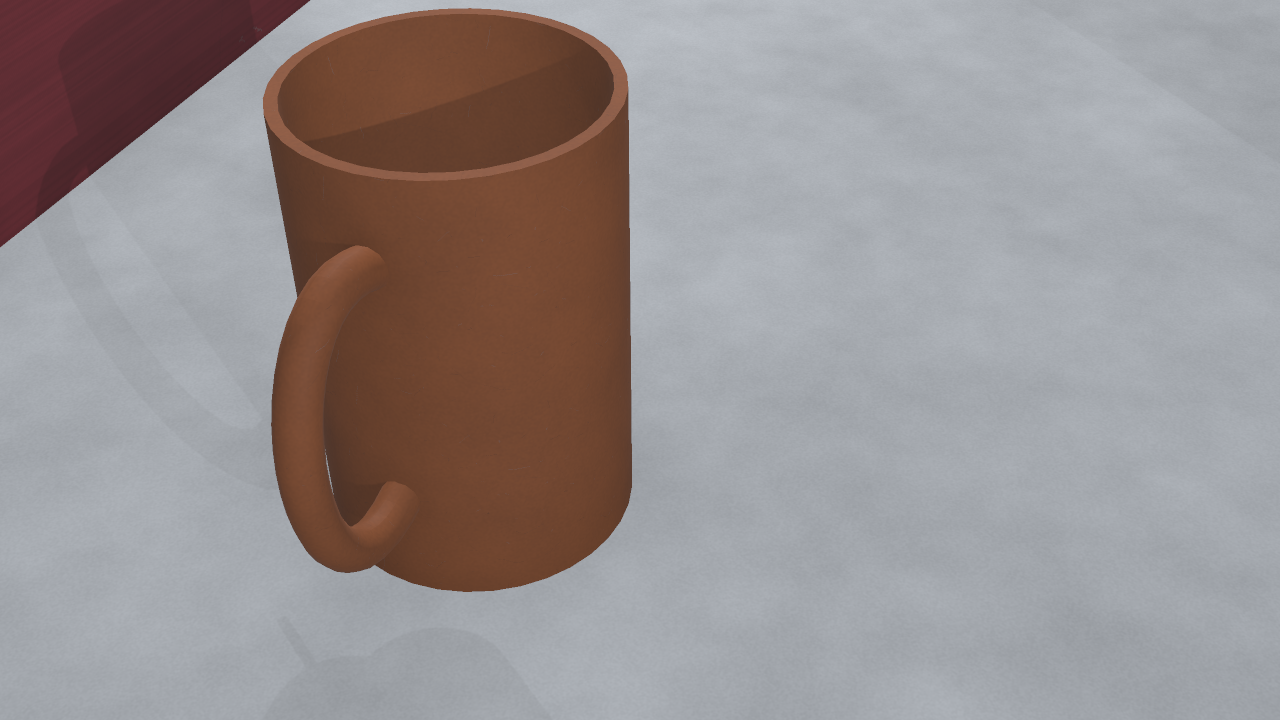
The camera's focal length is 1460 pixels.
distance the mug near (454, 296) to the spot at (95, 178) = 0.257 m
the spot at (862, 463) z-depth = 0.385 m
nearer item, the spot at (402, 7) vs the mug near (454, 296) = the mug near (454, 296)
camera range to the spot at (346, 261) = 0.284 m
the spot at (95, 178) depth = 0.500 m
